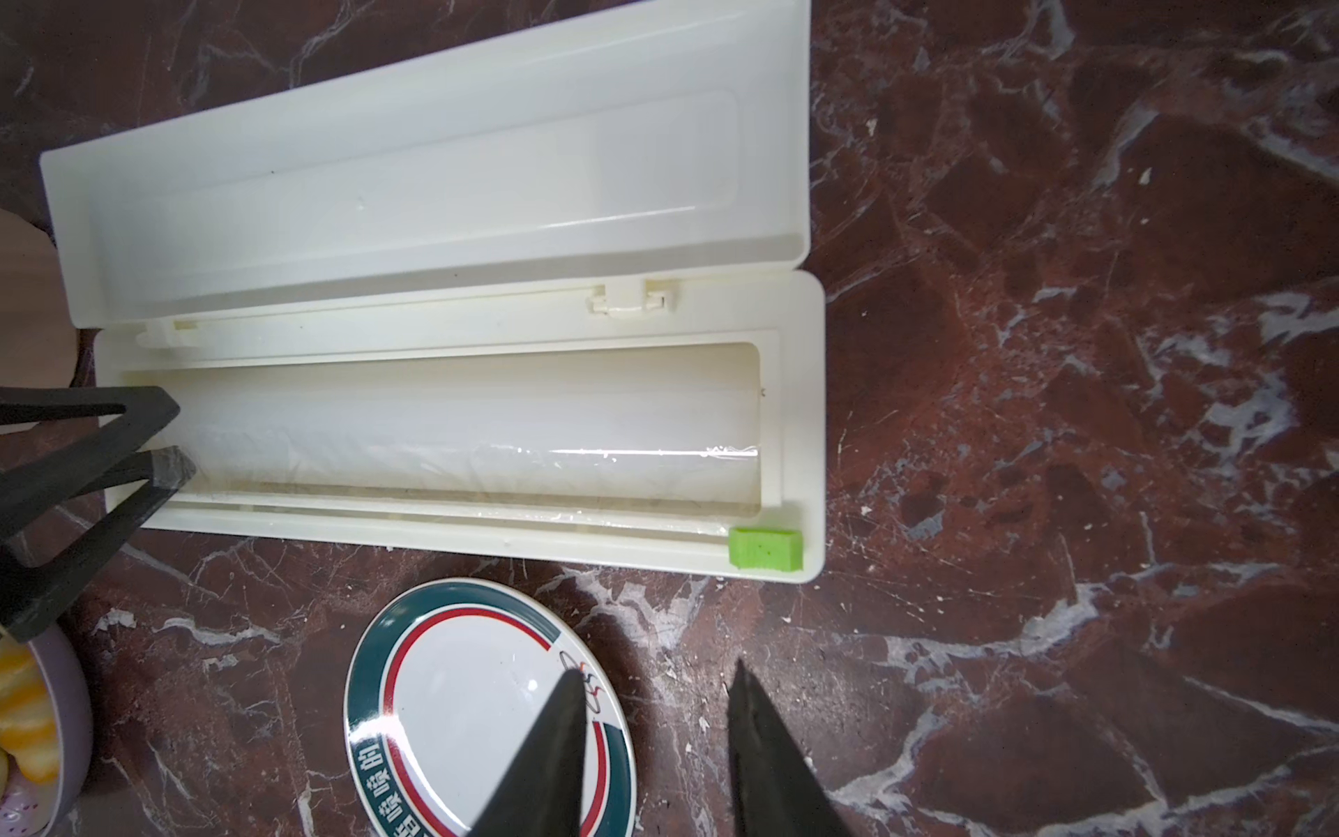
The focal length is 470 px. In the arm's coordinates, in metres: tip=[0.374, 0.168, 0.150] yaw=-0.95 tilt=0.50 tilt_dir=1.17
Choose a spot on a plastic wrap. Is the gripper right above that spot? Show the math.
Plastic wrap: at (470, 450)
Spot straight below the gripper: (710, 575)
Offset right in the image ≈ -0.098 m
Offset up in the image ≈ 0.035 m
Image right, in the arm's axes = (cos(yaw), sin(yaw)) = (cos(-0.95), sin(-0.95)) = (0.582, -0.813)
Image up, in the arm's axes = (-sin(yaw), cos(yaw)) = (0.813, 0.582)
Move = offset right × image right + offset up × image up = -0.098 × (0.582, -0.813) + 0.035 × (0.813, 0.582) = (-0.029, 0.100) m
Goal = tip + move = (0.374, 0.168) + (-0.029, 0.100) = (0.345, 0.268) m
Distance to move = √((-0.029)² + 0.100²) = 0.104 m
Lined up (within 0.02 m)? 0.104 ≥ 0.02, so no
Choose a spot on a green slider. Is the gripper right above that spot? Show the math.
Green slider: at (766, 549)
Spot straight below the gripper: (710, 575)
Offset right in the image ≈ 0.019 m
Offset up in the image ≈ 0.012 m
Image right, in the arm's axes = (cos(yaw), sin(yaw)) = (cos(-0.95), sin(-0.95)) = (0.582, -0.813)
Image up, in the arm's axes = (-sin(yaw), cos(yaw)) = (0.813, 0.582)
Move = offset right × image right + offset up × image up = 0.019 × (0.582, -0.813) + 0.012 × (0.813, 0.582) = (0.021, -0.008) m
Goal = tip + move = (0.374, 0.168) + (0.021, -0.008) = (0.395, 0.160) m
Distance to move = √(0.021² + (-0.008)²) = 0.022 m
Lined up (within 0.02 m)? 0.022 ≥ 0.02, so no
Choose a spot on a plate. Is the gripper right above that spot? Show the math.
Plate: at (478, 709)
Spot straight below the gripper: (710, 575)
Offset right in the image ≈ -0.146 m
Offset up in the image ≈ -0.113 m
Image right, in the arm's axes = (cos(yaw), sin(yaw)) = (cos(-0.95), sin(-0.95)) = (0.582, -0.813)
Image up, in the arm's axes = (-sin(yaw), cos(yaw)) = (0.813, 0.582)
Move = offset right × image right + offset up × image up = -0.146 × (0.582, -0.813) + (-0.113) × (0.813, 0.582) = (-0.177, 0.053) m
Goal = tip + move = (0.374, 0.168) + (-0.177, 0.053) = (0.197, 0.221) m
Distance to move = √((-0.177)² + 0.053²) = 0.185 m
Lined up (within 0.02 m)? 0.185 ≥ 0.02, so no
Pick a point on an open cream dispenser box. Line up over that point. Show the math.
Open cream dispenser box: at (436, 181)
Spot straight below the gripper: (710, 575)
Offset right in the image ≈ -0.104 m
Offset up in the image ≈ 0.130 m
Image right, in the arm's axes = (cos(yaw), sin(yaw)) = (cos(-0.95), sin(-0.95)) = (0.582, -0.813)
Image up, in the arm's axes = (-sin(yaw), cos(yaw)) = (0.813, 0.582)
Move = offset right × image right + offset up × image up = -0.104 × (0.582, -0.813) + 0.130 × (0.813, 0.582) = (0.045, 0.160) m
Goal = tip + move = (0.374, 0.168) + (0.045, 0.160) = (0.419, 0.328) m
Distance to move = √(0.045² + 0.160²) = 0.166 m
Lined up to begin with (within 0.02 m)? 0.166 ≥ 0.02, so no
